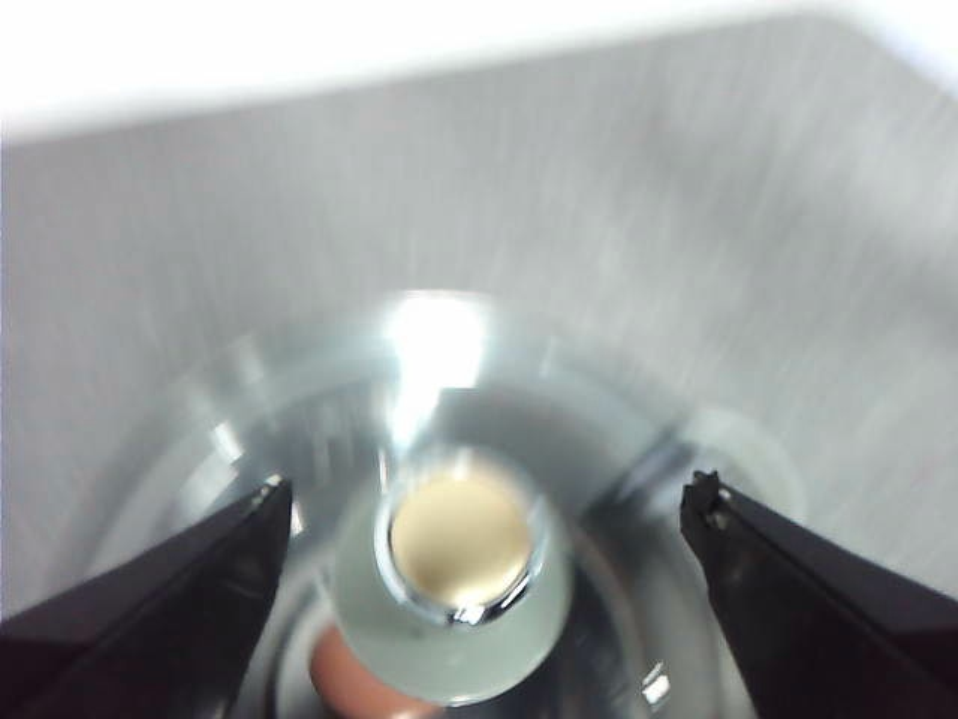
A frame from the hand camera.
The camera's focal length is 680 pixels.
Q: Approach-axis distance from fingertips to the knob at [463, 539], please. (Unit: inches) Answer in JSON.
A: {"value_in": 1.5}
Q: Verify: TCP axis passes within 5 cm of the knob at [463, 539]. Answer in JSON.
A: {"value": true}
